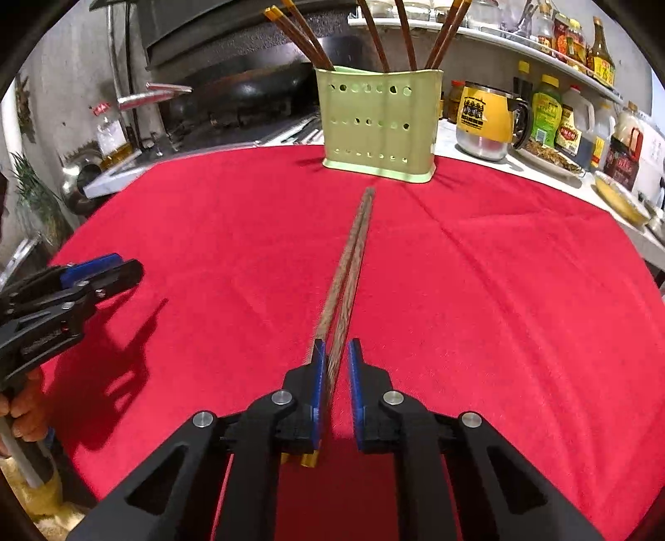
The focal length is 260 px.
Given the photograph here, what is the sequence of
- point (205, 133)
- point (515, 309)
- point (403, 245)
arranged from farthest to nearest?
point (205, 133) > point (403, 245) > point (515, 309)

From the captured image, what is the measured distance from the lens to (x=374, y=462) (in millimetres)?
96

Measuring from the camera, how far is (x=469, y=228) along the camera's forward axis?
206 mm

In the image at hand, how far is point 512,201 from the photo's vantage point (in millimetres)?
240

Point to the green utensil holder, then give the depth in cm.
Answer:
(379, 124), 23.8 cm

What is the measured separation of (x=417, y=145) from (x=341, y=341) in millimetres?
223

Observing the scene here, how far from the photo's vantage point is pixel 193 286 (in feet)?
0.582

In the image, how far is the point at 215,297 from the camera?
169mm

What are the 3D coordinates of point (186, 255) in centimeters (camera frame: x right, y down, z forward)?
(-13.5, -2.6, 20.5)

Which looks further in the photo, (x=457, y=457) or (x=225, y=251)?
(x=225, y=251)

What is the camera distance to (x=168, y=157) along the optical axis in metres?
0.477

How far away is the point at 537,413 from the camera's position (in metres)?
0.096

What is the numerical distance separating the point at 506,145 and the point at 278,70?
0.478m

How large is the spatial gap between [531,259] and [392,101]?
203 mm

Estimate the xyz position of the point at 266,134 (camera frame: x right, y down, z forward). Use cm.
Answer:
(-14.1, -30.8, 45.0)

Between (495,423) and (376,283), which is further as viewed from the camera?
(376,283)

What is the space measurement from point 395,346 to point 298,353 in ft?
0.177

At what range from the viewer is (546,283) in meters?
0.156
